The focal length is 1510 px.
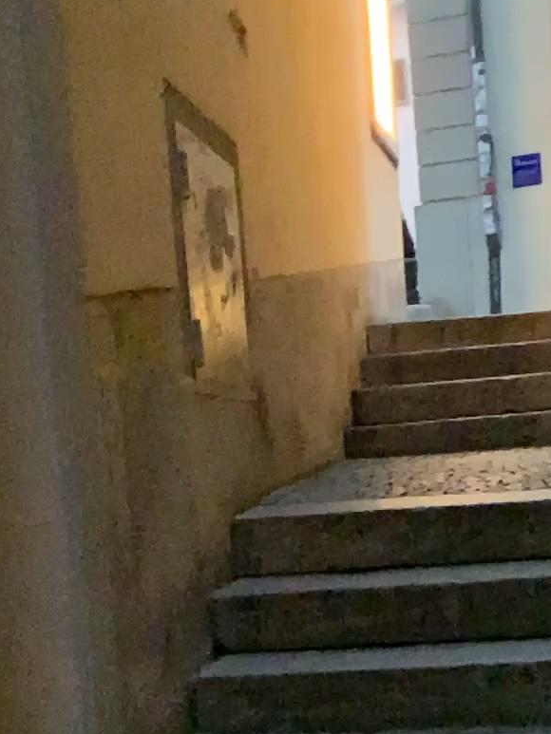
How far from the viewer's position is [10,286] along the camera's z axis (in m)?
3.11

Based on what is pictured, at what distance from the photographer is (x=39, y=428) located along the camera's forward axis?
122 inches

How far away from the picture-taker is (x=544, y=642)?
149 inches

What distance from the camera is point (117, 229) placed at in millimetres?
3572

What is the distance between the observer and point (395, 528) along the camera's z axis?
444cm

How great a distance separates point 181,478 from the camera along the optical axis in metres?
3.88
